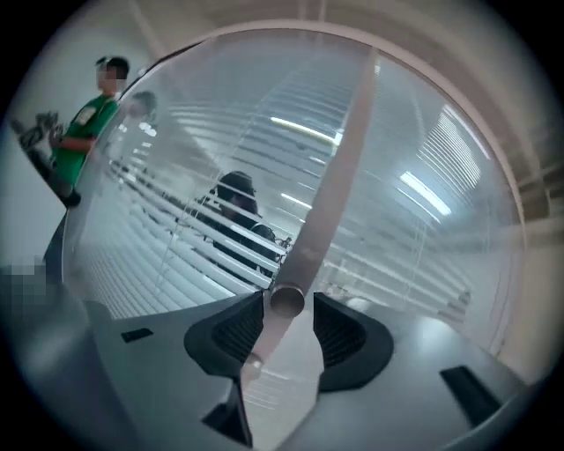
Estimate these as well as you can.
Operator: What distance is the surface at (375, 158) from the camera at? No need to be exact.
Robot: about 14 cm
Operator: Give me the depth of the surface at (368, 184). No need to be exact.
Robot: about 13 cm
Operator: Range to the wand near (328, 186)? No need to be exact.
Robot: about 13 cm
